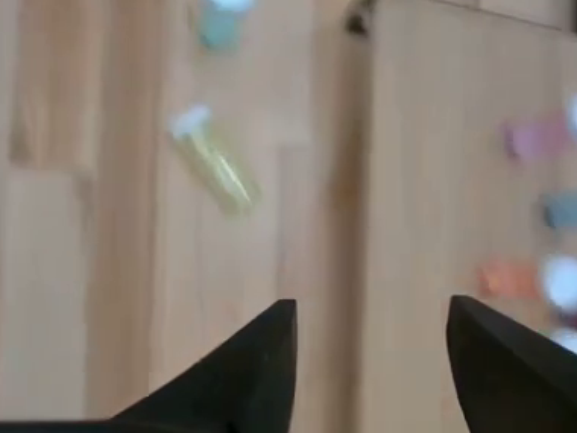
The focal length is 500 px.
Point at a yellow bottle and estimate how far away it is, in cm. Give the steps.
Location: (230, 181)
Edges: (184, 114), (246, 211)
Apparent span = √((246 − 184)² + (211 − 114)²) = 115 px
True span ≈ 7.1 cm
Distance = focal length × true span ÷ apparent span = 500 × 7.1 ÷ 115 = 30.9 cm
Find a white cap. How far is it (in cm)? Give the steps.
Location: (567, 287)
Edges: (561, 256), (570, 311)
Apparent span = √((570 − 561)² + (311 − 256)²) = 56 px
True span ≈ 3.0 cm
Distance = focal length × true span ÷ apparent span = 500 × 3.0 ÷ 56 = 26.8 cm
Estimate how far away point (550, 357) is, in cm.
7.4
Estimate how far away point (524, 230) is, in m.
0.329
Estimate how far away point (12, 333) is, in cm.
27.2
